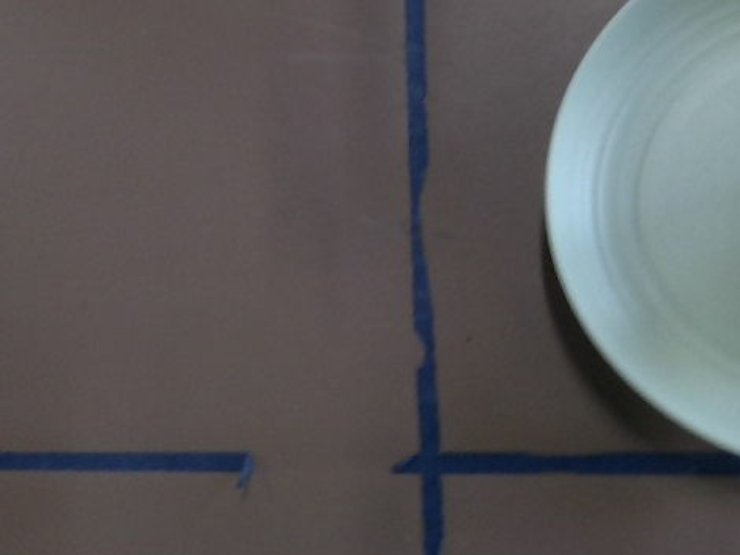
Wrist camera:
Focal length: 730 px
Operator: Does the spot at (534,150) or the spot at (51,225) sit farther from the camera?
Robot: the spot at (51,225)
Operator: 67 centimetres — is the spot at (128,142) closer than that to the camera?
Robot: yes
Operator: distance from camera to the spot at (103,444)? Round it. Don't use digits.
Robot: thirty-nine centimetres
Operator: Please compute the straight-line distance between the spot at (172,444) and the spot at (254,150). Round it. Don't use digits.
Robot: sixteen centimetres
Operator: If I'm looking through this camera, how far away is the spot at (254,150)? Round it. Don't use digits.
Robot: thirty-eight centimetres
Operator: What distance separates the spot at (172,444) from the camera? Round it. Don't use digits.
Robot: thirty-eight centimetres
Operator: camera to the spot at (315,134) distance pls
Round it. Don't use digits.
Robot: thirty-seven centimetres
